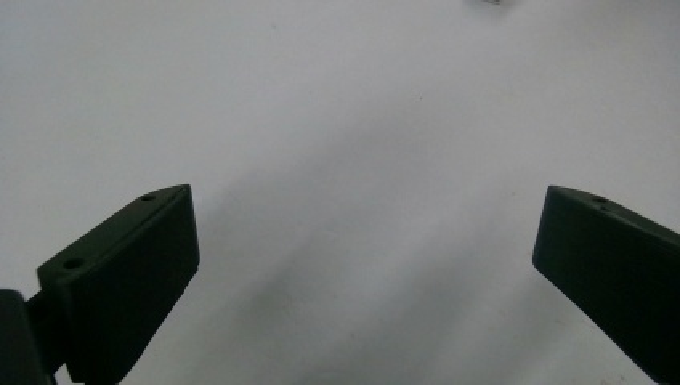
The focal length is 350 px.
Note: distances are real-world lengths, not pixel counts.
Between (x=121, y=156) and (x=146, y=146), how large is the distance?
0.036 ft

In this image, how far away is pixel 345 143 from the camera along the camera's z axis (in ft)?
0.464

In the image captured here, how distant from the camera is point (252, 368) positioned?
11.1cm

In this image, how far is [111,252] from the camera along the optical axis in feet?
0.193

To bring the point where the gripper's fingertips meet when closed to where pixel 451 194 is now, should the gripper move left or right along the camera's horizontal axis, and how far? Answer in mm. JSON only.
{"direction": "right", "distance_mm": 32}

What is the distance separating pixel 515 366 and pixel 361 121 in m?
0.103

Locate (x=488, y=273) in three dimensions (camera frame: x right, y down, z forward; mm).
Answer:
(51, 28, 120)

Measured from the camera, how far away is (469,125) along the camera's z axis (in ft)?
0.467

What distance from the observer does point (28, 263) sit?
12.6 cm

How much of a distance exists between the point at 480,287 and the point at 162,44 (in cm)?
17.5

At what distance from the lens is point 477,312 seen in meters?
0.115

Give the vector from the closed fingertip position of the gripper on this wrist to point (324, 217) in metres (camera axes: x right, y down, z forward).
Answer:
(-0.016, 0.007, 0.018)

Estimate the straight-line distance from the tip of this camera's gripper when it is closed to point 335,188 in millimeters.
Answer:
25

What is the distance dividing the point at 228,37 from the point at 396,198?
0.367 ft

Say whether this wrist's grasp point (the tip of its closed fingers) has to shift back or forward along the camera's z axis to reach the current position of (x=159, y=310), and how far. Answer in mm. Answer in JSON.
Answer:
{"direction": "back", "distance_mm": 40}

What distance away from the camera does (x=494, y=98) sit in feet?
0.482

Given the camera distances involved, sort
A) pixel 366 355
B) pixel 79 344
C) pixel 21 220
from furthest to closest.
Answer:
pixel 21 220 → pixel 366 355 → pixel 79 344

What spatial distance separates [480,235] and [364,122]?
0.207 feet

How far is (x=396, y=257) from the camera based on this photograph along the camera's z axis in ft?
0.405

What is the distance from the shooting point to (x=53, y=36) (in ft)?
0.555

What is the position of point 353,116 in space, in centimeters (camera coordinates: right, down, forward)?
(0.6, -3.2, 14.6)

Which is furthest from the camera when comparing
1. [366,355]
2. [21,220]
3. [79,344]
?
[21,220]

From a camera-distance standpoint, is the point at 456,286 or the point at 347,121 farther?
the point at 347,121

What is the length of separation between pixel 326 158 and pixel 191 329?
0.078 meters

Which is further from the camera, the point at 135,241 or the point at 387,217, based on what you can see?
the point at 387,217

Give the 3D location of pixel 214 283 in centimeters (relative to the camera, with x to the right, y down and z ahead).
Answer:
(-4.4, 3.2, 12.2)

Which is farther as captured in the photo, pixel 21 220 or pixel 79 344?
pixel 21 220
